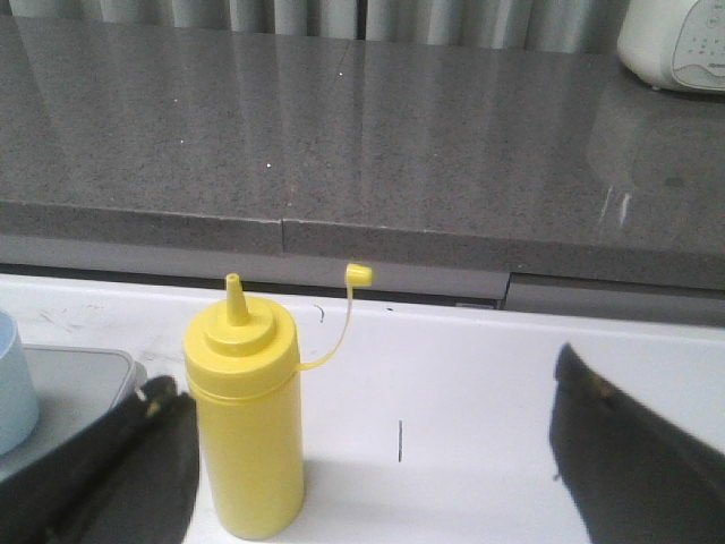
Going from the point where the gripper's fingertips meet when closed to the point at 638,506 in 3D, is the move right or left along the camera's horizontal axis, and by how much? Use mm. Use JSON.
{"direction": "right", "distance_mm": 38}

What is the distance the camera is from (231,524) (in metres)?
0.368

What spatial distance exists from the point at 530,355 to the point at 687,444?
1.525 feet

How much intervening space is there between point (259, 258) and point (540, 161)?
34.3cm

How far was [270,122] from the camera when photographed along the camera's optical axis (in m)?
0.705

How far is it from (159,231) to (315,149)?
20.7 cm

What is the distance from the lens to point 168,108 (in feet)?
2.380

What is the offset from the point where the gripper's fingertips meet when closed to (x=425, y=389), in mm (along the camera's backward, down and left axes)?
(-372, 82, -55)

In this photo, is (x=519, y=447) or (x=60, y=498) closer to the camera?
(x=60, y=498)

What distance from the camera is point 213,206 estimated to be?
537 millimetres

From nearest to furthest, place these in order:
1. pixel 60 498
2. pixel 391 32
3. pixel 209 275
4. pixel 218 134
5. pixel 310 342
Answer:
pixel 60 498 < pixel 310 342 < pixel 209 275 < pixel 218 134 < pixel 391 32

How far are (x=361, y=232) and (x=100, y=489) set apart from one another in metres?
0.450

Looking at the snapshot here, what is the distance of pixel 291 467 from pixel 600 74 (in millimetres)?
852

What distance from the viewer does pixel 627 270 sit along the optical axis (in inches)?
20.82

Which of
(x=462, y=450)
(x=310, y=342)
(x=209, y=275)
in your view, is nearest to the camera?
(x=462, y=450)

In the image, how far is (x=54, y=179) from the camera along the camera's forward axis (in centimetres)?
56.2

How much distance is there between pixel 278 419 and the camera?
31.1 cm

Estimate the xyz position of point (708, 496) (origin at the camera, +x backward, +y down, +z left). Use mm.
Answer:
(-68, 29, -42)

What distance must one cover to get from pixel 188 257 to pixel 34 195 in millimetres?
152

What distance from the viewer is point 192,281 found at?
58.7 centimetres

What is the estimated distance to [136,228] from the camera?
53.7 cm

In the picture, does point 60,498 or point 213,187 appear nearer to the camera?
point 60,498

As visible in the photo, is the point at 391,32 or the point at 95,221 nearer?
the point at 95,221

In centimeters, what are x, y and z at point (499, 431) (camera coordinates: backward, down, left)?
(-45.6, 14.0, -11.4)

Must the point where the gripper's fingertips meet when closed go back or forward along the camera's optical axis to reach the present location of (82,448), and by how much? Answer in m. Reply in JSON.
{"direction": "back", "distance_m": 0.032}

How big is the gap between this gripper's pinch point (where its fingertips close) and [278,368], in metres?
0.182

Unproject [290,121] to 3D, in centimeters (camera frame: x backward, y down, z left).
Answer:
(-71.1, -17.4, 8.7)
